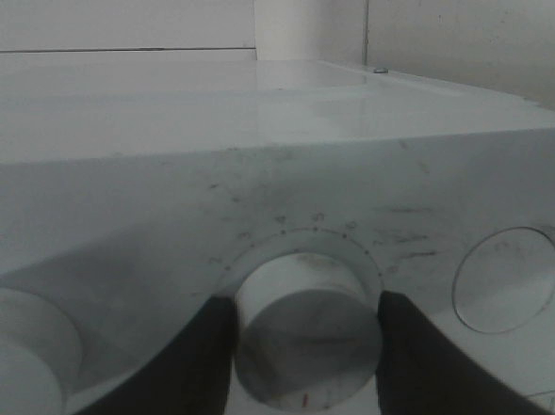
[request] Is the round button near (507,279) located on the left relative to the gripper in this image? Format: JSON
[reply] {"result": false}
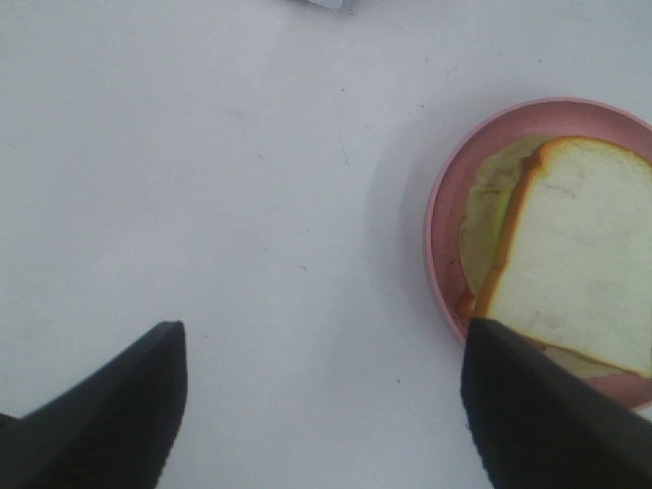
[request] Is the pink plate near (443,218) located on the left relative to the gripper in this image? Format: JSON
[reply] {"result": false}
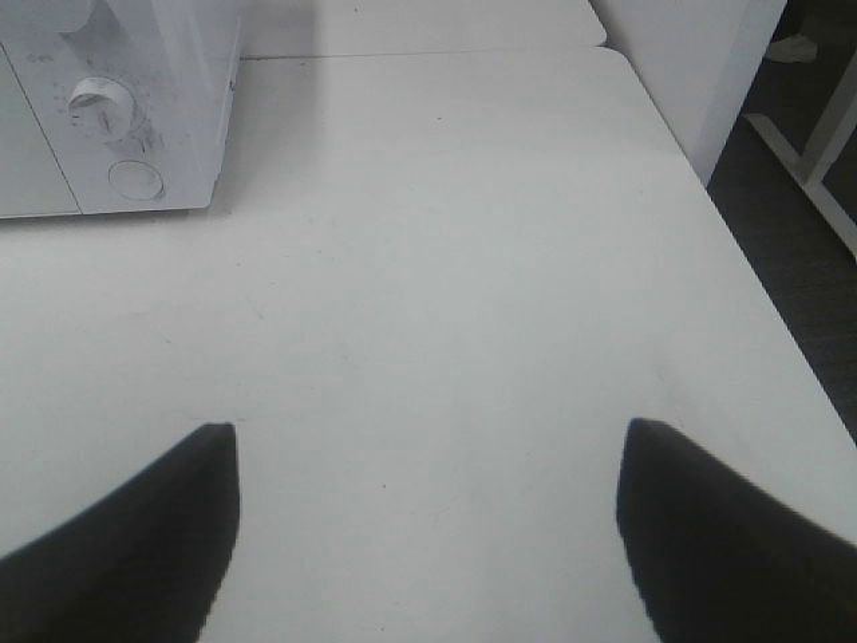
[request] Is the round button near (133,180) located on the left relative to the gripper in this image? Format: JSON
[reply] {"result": true}
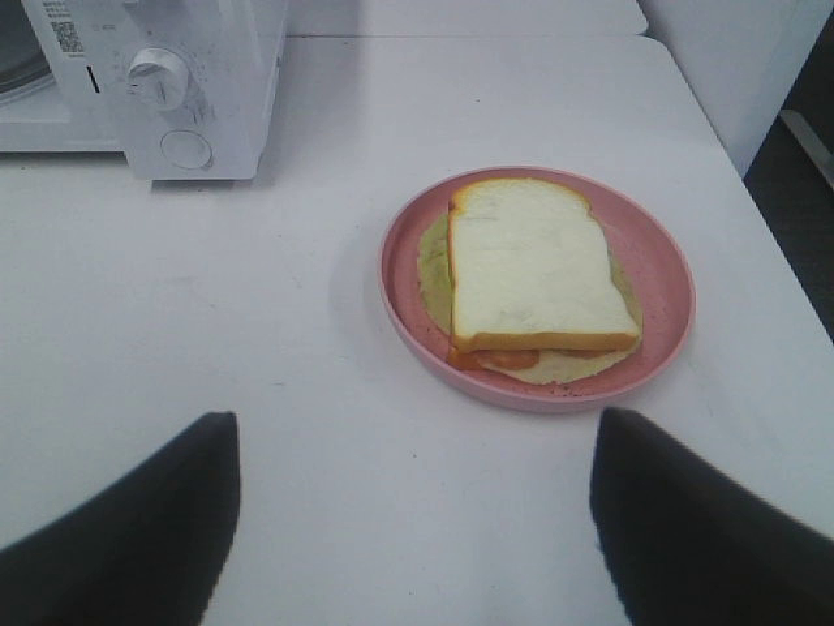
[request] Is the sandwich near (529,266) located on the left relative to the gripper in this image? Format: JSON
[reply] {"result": false}
